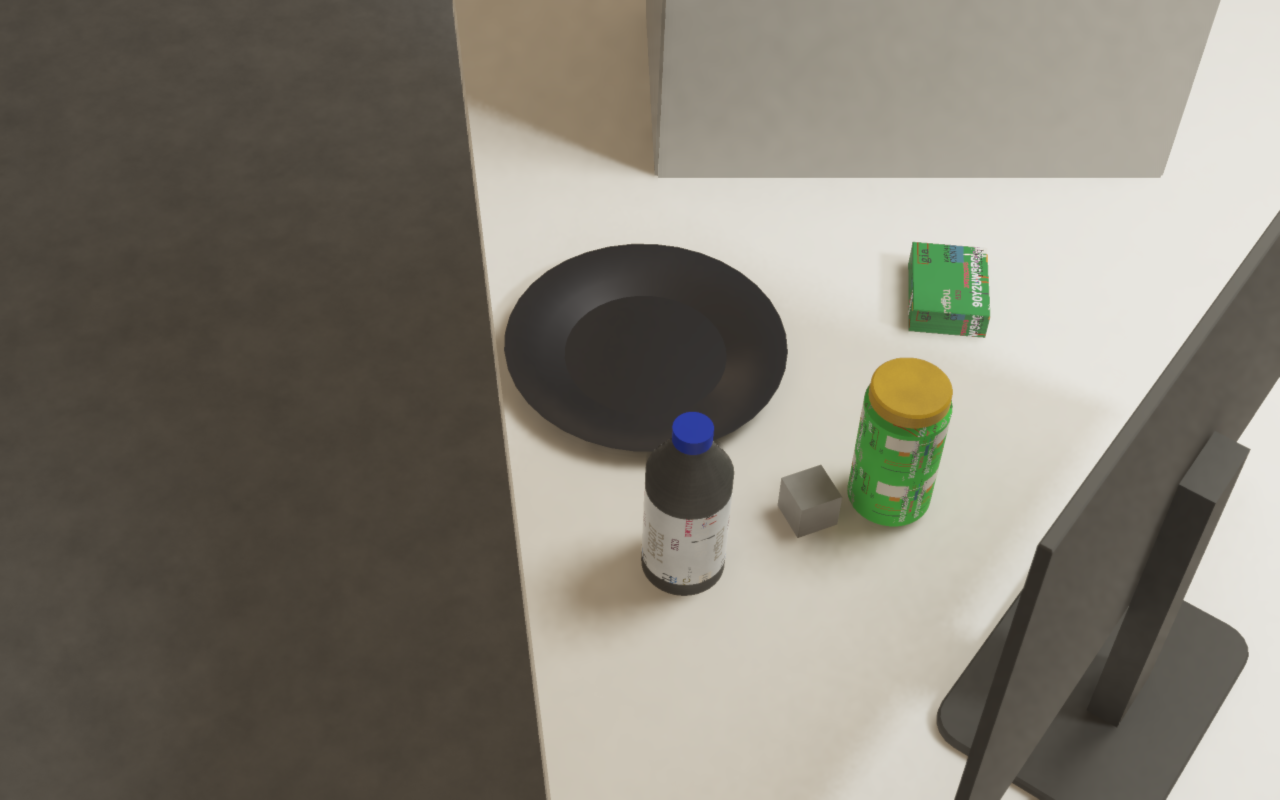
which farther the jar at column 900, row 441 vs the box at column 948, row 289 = The box.
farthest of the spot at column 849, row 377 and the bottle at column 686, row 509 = The spot at column 849, row 377.
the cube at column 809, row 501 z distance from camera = 1.42 m.
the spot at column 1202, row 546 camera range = 1.19 m.
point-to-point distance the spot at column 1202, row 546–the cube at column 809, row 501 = 0.33 m.
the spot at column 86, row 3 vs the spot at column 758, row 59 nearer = The spot at column 758, row 59.
